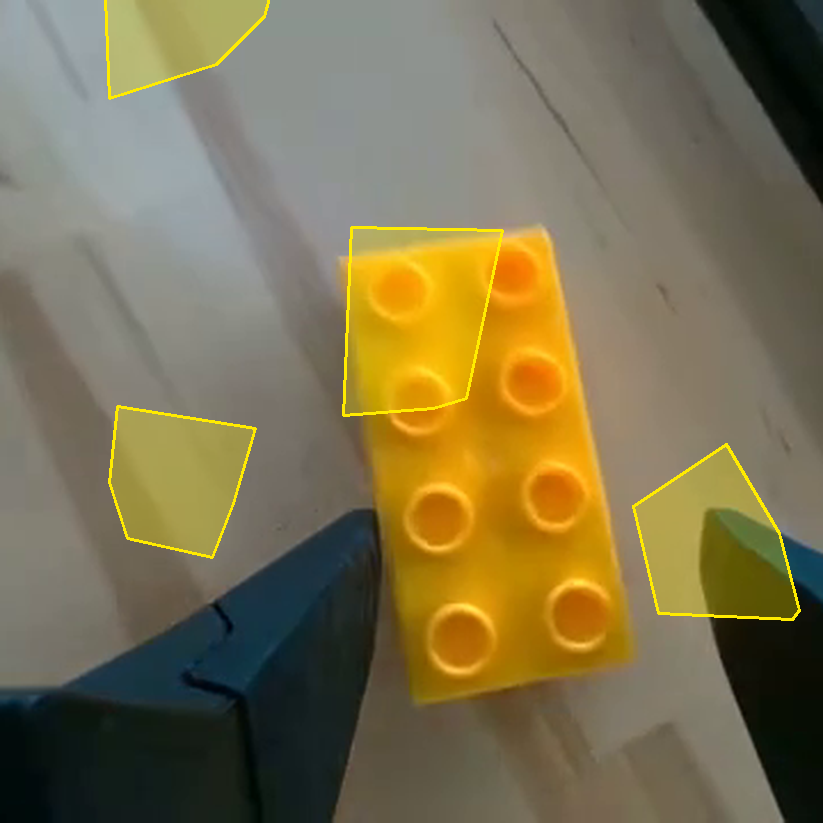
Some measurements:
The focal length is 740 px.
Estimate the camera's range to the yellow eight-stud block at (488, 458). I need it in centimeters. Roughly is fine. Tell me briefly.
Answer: Around 10 cm.
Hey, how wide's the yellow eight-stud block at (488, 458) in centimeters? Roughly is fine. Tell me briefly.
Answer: My estimate is 3 cm.
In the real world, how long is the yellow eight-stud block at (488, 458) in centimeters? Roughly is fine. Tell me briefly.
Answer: 6 cm, roughly.
